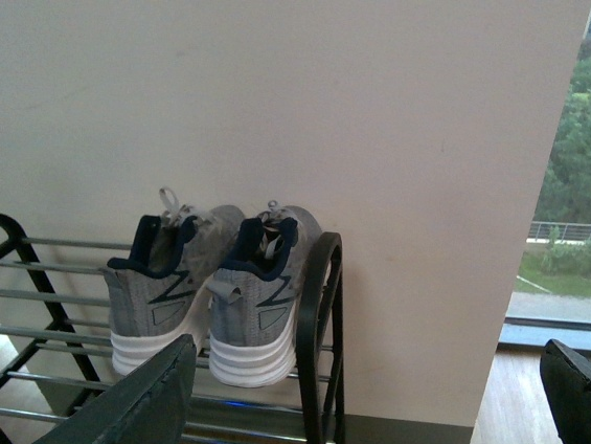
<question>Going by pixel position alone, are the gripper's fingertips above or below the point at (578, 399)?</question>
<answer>Above.</answer>
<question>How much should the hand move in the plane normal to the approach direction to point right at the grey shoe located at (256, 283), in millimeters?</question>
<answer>76 millimeters to the left / 129 millimeters down.</answer>
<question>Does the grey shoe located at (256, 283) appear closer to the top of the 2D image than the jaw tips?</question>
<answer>Yes.</answer>
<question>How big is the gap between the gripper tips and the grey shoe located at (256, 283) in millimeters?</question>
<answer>About 267 millimeters.</answer>
